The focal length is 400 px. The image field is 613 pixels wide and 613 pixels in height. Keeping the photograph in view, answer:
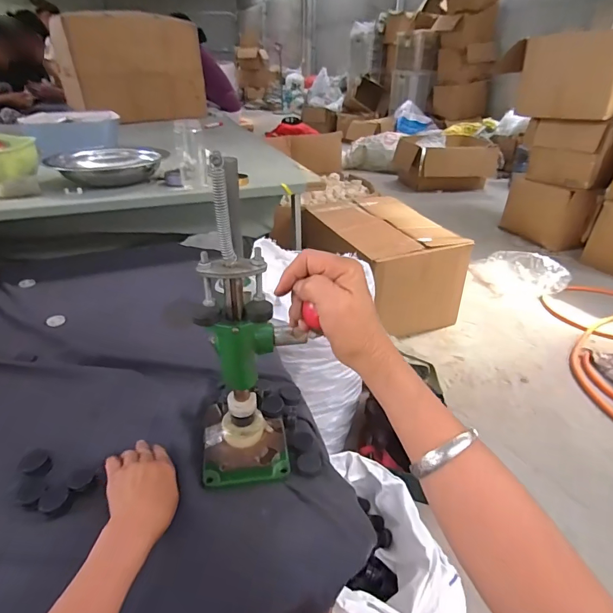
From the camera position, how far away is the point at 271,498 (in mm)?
521

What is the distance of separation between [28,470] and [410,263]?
120.7 centimetres

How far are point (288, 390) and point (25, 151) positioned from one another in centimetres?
94.6

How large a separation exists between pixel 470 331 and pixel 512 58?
5.426ft

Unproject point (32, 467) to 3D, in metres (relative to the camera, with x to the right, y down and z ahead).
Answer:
(-0.372, 0.218, 0.541)

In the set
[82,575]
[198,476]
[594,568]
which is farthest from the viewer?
[594,568]

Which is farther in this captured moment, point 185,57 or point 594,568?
point 185,57

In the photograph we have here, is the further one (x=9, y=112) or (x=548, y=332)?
(x=9, y=112)

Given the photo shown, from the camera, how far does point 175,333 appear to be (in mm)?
971

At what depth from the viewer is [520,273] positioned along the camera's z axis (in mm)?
1936

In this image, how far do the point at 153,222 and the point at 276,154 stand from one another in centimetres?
44.8

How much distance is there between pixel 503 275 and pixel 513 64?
1.266m

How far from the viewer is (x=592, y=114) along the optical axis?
6.655 feet

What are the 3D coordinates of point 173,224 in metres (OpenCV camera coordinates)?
(-0.402, -0.246, 1.200)

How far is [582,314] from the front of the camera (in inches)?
68.11

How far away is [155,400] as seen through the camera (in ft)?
2.095

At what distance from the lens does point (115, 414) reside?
24.39 inches

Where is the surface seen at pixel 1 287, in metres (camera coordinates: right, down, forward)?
(-0.714, -0.044, 0.933)

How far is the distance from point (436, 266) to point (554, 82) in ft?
4.757

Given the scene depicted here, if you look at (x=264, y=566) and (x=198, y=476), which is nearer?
(x=264, y=566)

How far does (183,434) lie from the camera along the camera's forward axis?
1.946ft

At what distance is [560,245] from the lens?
231.0 centimetres

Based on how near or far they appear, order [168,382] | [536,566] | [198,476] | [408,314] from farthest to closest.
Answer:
[408,314] > [168,382] > [198,476] > [536,566]
